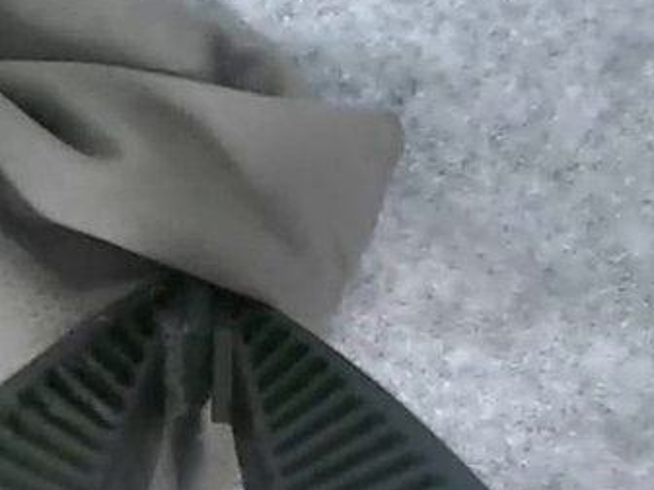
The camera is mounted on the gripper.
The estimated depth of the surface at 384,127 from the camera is 5.3in.
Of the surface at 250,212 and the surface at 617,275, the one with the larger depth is the surface at 617,275.
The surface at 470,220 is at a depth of 5.8in.
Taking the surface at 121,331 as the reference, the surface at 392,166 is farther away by 0.9in.
